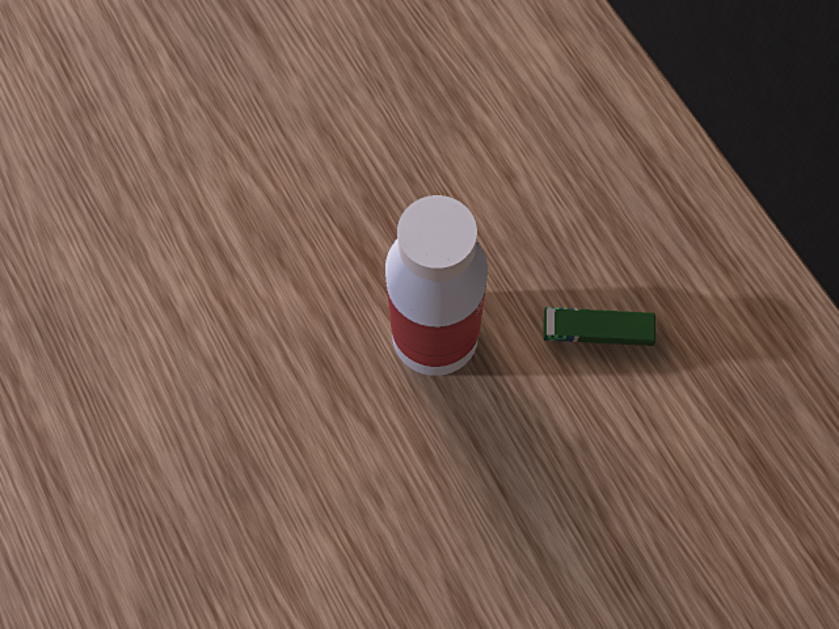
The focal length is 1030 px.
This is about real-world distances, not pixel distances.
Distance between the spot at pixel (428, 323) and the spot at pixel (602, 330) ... 11 centimeters
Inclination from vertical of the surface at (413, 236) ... 90 deg
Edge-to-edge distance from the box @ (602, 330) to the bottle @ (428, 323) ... 3 centimeters
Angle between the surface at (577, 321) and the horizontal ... 0 deg
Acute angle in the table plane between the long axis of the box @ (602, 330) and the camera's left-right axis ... 3 deg
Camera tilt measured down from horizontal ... 70 deg
